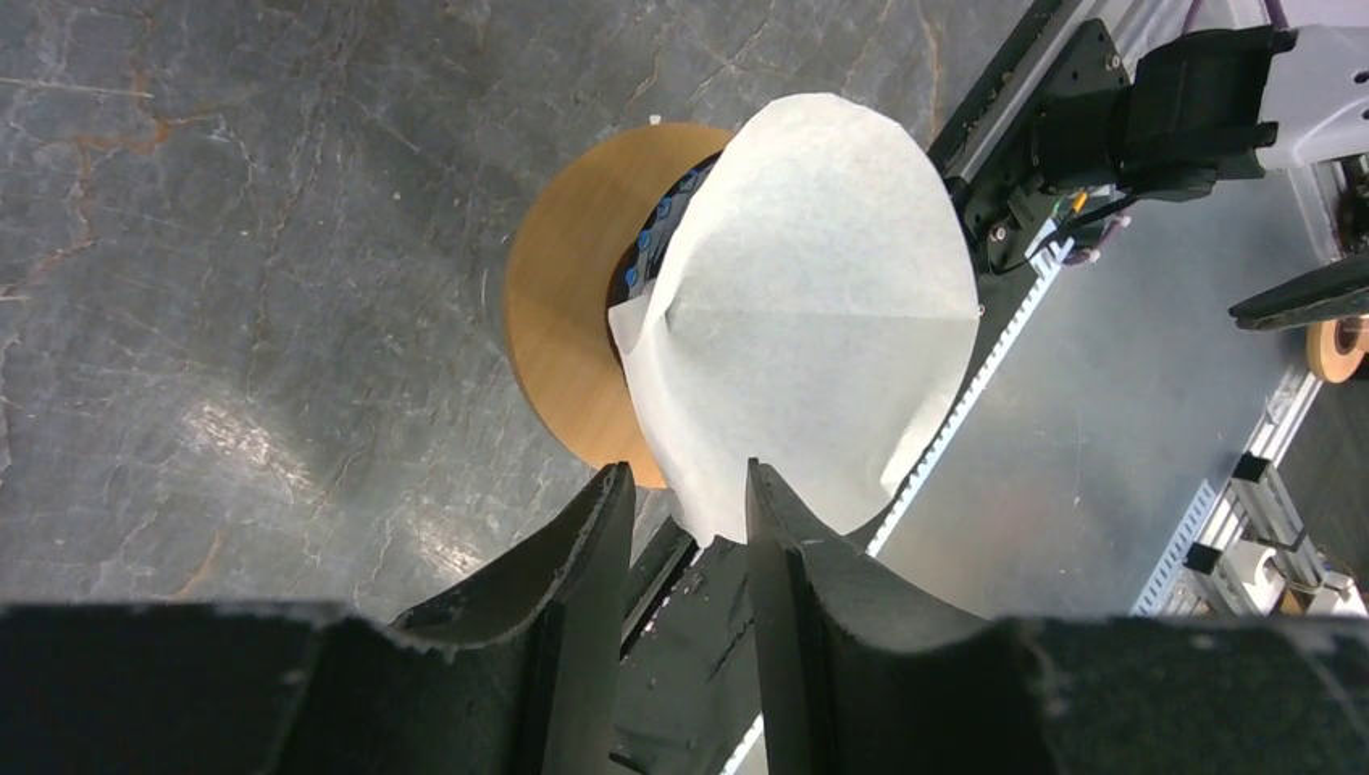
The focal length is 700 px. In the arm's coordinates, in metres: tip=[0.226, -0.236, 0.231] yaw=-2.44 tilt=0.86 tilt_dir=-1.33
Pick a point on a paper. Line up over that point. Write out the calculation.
Paper: at (796, 338)
Spot straight below the gripper: (674, 469)
Error right in the picture ≈ 0.058 m
Error up in the picture ≈ 0.025 m
Picture right, in the arm's axes = (cos(yaw), sin(yaw)) = (cos(-2.44), sin(-2.44)) = (-0.764, -0.645)
Picture up, in the arm's axes = (-sin(yaw), cos(yaw)) = (0.645, -0.764)
Move = error right × picture right + error up × picture up = 0.058 × (-0.764, -0.645) + 0.025 × (0.645, -0.764) = (-0.028, -0.057) m
Goal = tip + move = (0.226, -0.236) + (-0.028, -0.057) = (0.198, -0.293) m
Length of the move = √((-0.028)² + (-0.057)²) = 0.064 m
Lined up already (within 0.02 m)? 0.064 ≥ 0.02, so no
